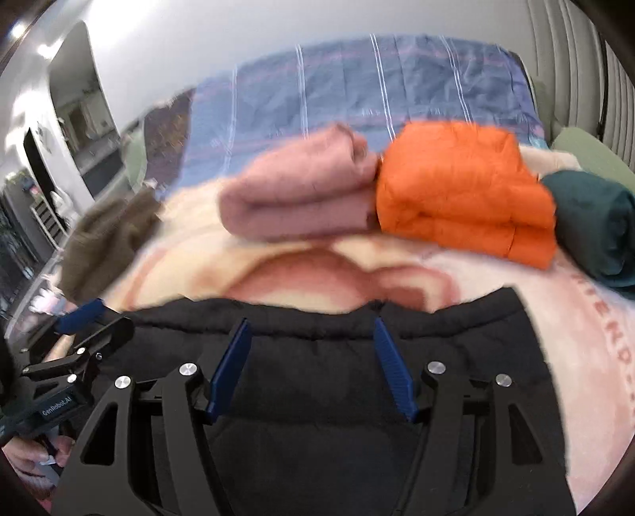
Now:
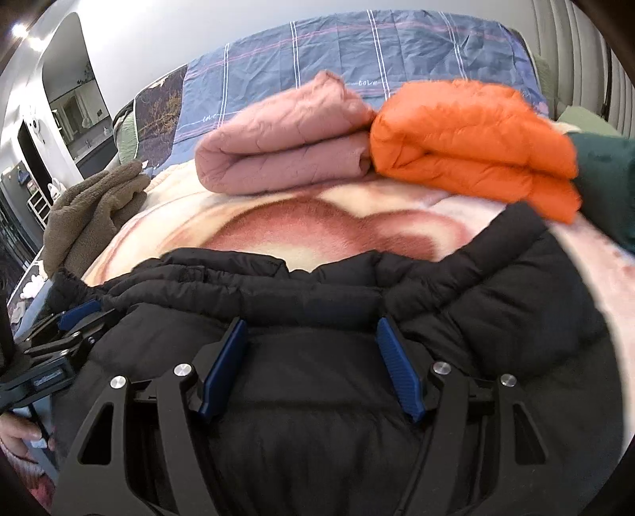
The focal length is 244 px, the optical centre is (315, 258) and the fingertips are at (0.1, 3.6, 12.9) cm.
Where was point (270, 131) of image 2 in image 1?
[288, 185]
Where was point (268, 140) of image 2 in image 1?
[286, 194]
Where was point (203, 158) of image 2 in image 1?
[227, 204]
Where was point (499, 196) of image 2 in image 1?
[484, 249]
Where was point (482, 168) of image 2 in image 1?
[472, 226]
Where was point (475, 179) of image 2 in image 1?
[465, 235]
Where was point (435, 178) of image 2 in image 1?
[431, 235]
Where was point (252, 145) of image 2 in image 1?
[272, 197]
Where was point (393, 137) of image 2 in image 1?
[396, 204]
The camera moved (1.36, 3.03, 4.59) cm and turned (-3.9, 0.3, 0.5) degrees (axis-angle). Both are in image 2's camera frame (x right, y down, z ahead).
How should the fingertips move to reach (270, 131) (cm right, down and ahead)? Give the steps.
In image 1: (288, 185)
Lens distortion: too large to triangulate
Depth ~ 23.7 cm
Right of the camera ~ -4.9 cm
Down from the camera ~ -13.9 cm
Offset = (right, down, depth) - fingertips = (-4.9, -13.9, 23.7) - (0.1, 3.6, 12.9) = (-5.0, -17.5, 10.8) cm
Between the fingers? no
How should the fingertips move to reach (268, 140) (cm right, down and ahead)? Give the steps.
In image 1: (286, 194)
Lens distortion: too large to triangulate
Depth ~ 24.3 cm
Right of the camera ~ -5.2 cm
Down from the camera ~ -13.1 cm
Offset = (right, down, depth) - fingertips = (-5.2, -13.1, 24.3) - (0.1, 3.6, 12.9) = (-5.3, -16.7, 11.4) cm
Between the fingers? no
